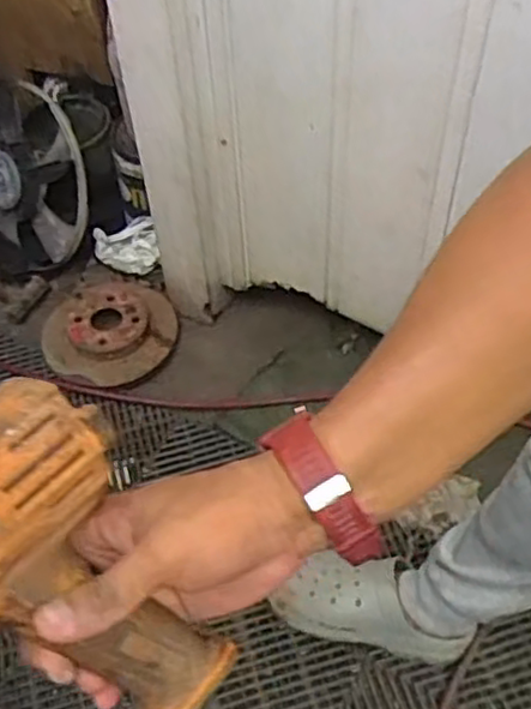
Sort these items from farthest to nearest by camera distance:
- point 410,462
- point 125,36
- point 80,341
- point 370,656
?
1. point 80,341
2. point 370,656
3. point 125,36
4. point 410,462

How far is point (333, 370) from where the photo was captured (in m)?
1.33

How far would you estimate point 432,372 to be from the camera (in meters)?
0.38

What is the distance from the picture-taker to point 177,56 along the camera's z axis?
3.102 feet

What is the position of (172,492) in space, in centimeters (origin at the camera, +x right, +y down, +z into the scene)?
(-4.5, 6.6, 37.5)

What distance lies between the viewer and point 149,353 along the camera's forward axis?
132.0cm

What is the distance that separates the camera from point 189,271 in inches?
50.62

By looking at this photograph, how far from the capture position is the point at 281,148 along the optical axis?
1.06 meters

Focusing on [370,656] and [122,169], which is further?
[122,169]

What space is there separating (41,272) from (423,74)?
0.83 m

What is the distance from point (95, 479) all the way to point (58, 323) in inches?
40.43

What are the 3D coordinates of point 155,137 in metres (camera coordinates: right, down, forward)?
(-0.156, -0.306, 1.082)

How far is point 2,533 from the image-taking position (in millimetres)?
328

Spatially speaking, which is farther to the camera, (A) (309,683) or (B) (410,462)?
(A) (309,683)

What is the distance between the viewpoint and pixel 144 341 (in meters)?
1.32

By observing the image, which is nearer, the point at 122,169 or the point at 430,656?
the point at 430,656

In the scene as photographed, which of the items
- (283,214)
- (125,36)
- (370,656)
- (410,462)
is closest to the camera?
(410,462)

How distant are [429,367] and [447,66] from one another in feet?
1.89

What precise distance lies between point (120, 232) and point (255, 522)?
1.11 meters

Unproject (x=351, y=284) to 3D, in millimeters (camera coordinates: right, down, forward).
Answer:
(135, -110, 1234)

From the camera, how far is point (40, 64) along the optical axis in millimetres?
1428

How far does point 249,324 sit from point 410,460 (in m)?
0.97

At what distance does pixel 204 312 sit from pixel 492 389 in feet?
3.31
